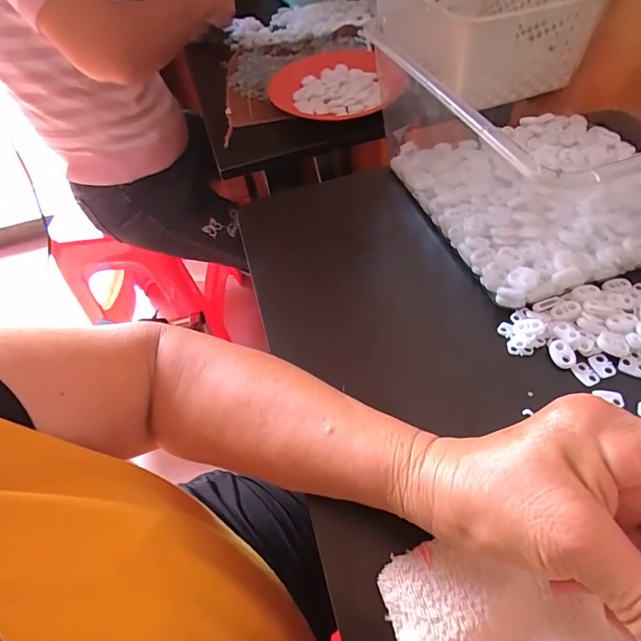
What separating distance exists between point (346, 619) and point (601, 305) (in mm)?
324

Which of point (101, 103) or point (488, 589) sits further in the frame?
point (101, 103)

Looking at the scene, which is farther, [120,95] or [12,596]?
[120,95]

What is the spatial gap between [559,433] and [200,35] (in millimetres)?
884

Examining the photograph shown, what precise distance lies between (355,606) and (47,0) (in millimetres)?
738

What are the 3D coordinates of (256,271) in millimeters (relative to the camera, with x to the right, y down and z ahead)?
(-74, -57, 470)

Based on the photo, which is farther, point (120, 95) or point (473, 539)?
point (120, 95)

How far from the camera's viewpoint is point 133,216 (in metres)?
0.783

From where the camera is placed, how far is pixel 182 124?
2.694 feet

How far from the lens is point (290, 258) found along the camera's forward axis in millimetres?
475

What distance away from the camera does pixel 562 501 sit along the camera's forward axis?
153mm

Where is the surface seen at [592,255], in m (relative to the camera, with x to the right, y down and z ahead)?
(0.232, -0.055, 0.347)

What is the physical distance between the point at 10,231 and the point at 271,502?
1691mm

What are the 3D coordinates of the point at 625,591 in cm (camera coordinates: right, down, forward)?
(10.6, 9.5, 14.2)

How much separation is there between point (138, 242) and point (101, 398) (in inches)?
26.84

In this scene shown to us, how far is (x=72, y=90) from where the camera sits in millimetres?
634

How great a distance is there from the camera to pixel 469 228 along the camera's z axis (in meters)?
0.375

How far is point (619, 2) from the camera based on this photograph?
1.513 feet

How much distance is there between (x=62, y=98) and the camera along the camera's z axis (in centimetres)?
63.8

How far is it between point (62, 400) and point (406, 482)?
18.9 cm

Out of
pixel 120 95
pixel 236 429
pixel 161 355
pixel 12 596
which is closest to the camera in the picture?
pixel 12 596

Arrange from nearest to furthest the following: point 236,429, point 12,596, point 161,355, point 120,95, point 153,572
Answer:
point 12,596
point 153,572
point 236,429
point 161,355
point 120,95

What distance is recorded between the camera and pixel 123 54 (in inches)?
22.68
